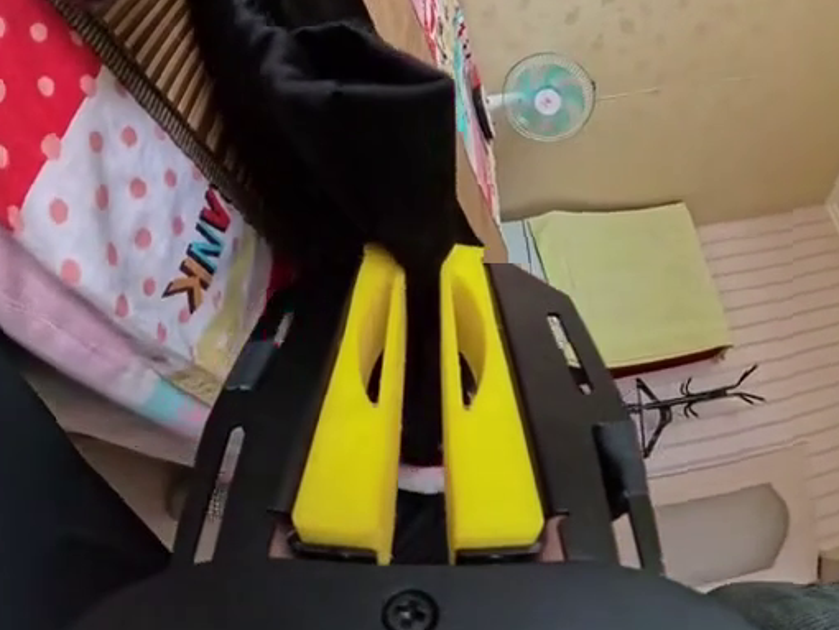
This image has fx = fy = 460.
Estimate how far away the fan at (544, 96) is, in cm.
234.1
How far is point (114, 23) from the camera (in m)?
0.205
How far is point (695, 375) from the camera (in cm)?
300.7
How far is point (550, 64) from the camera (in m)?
2.126
